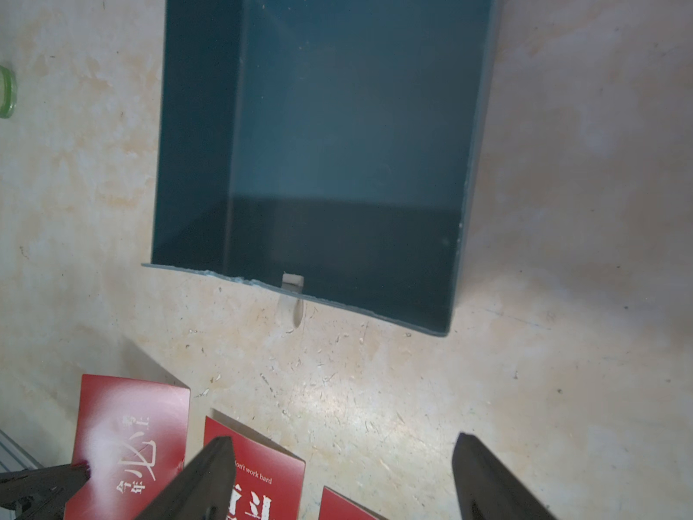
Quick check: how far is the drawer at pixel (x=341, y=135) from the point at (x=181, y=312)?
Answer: That's roughly 202 millimeters.
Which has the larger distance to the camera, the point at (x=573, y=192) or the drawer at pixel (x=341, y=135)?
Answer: My answer is the drawer at pixel (x=341, y=135).
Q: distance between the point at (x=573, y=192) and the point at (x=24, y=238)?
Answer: Looks like 587 millimeters.
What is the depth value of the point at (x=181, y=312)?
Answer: That's 263 millimeters.
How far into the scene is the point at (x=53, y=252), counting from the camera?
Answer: I'd say 354 millimeters.
